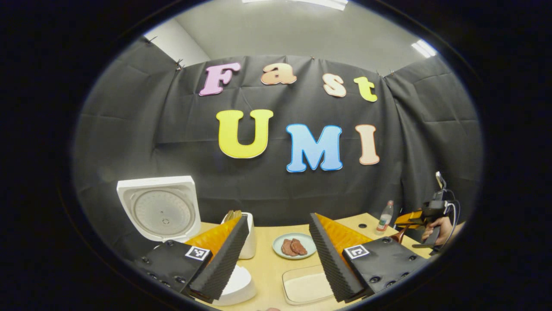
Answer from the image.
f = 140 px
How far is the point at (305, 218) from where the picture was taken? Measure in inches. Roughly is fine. About 33 inches.
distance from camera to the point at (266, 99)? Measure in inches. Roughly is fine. About 32 inches.
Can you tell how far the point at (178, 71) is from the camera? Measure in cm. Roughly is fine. About 75 centimeters.
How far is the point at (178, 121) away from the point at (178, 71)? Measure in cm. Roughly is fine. About 62 centimeters.
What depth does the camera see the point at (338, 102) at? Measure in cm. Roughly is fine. About 79 centimeters.
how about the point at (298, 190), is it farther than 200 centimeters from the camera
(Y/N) N.
